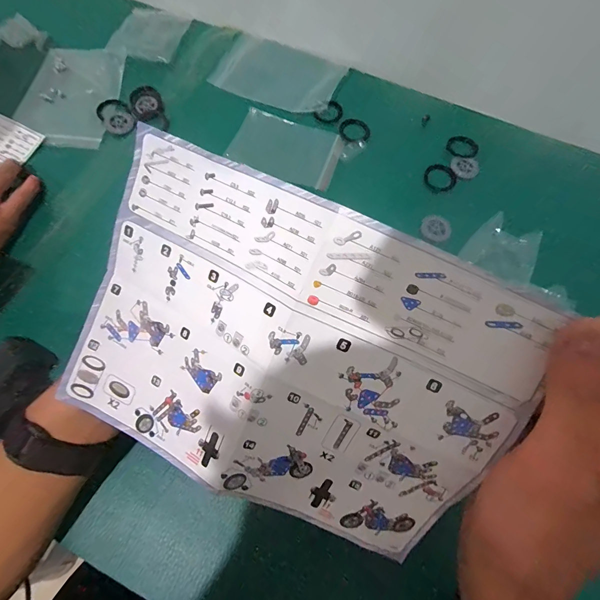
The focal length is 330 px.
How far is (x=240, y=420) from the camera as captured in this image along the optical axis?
0.565ft

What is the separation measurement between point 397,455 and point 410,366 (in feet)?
0.161

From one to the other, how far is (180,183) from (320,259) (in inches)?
3.36

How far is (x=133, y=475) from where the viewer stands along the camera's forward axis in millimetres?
281

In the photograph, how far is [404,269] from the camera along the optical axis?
14.3 centimetres

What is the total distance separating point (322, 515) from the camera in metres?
0.190

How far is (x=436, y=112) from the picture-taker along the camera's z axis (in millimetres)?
438

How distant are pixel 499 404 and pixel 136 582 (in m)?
0.295

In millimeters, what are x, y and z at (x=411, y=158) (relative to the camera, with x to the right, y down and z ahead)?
(134, -171, 401)

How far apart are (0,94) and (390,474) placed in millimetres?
721

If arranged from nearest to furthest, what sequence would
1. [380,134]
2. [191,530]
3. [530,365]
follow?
[530,365]
[191,530]
[380,134]

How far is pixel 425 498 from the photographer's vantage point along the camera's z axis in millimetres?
175

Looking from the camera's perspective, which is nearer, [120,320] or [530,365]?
[530,365]

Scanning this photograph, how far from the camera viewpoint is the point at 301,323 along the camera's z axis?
0.154 m

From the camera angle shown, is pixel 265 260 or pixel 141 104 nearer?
pixel 265 260

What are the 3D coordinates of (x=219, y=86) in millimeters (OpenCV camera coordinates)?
(-105, -279, 434)

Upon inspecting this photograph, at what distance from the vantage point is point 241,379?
0.169m

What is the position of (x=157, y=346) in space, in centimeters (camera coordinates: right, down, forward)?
(-8.1, 2.6, 19.0)

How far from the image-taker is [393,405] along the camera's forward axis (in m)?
0.158

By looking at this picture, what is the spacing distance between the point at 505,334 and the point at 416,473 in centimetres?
8.3

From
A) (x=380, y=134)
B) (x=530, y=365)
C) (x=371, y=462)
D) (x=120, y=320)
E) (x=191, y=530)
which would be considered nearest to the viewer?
(x=530, y=365)

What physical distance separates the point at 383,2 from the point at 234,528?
81.6 cm

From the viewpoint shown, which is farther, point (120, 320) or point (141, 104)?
point (141, 104)
